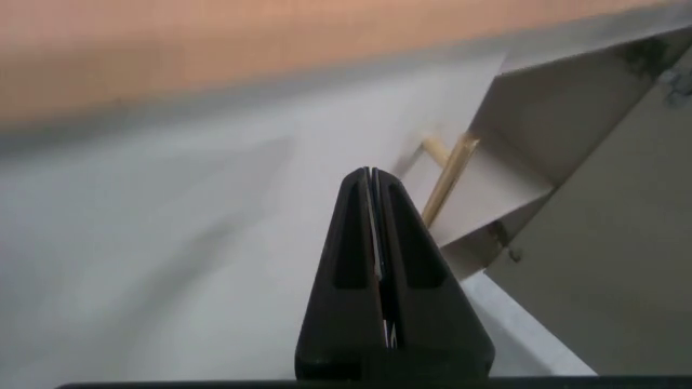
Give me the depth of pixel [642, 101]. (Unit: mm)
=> 469
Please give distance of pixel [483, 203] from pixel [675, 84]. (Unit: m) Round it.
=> 0.28
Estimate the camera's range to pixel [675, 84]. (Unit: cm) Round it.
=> 44
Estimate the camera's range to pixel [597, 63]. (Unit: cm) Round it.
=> 49
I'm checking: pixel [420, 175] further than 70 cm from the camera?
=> No.
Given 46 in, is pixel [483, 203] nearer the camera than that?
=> Yes.
